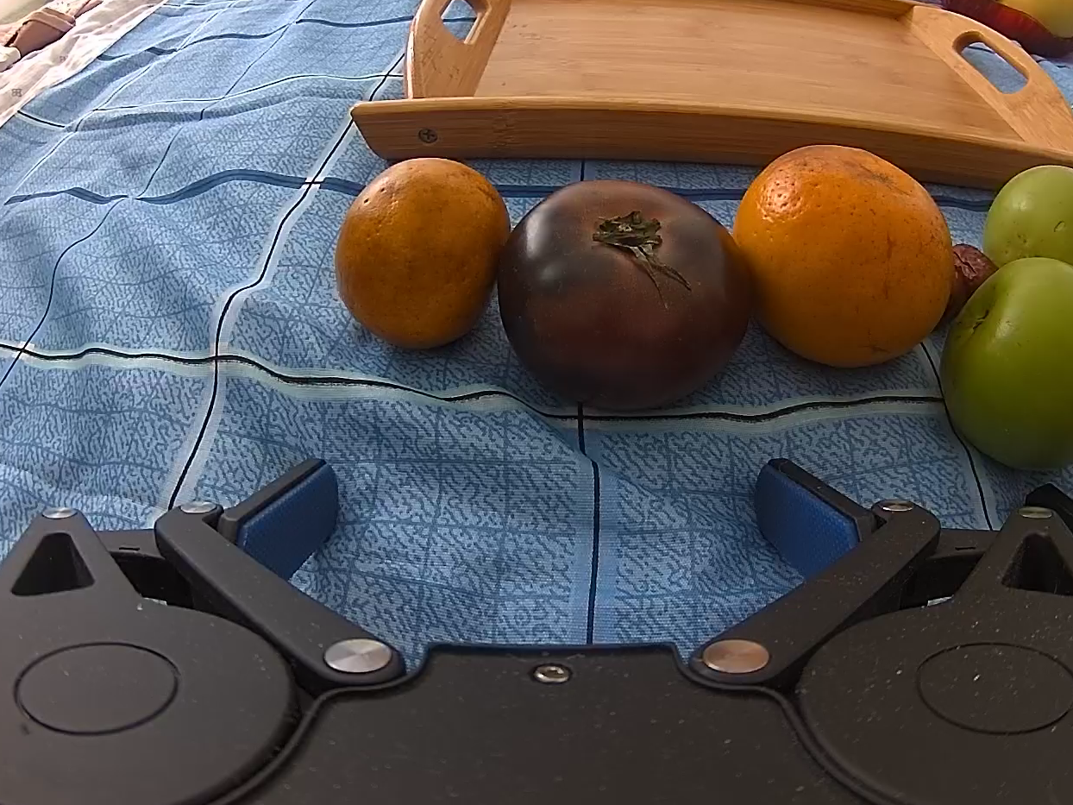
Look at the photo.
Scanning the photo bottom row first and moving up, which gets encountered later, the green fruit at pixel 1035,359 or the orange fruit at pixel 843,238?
the orange fruit

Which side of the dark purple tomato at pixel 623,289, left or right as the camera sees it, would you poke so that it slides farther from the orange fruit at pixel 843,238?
right

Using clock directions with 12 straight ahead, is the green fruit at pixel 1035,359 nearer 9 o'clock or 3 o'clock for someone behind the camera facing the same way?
3 o'clock

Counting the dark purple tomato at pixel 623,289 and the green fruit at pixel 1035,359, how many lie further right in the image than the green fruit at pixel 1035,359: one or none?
none

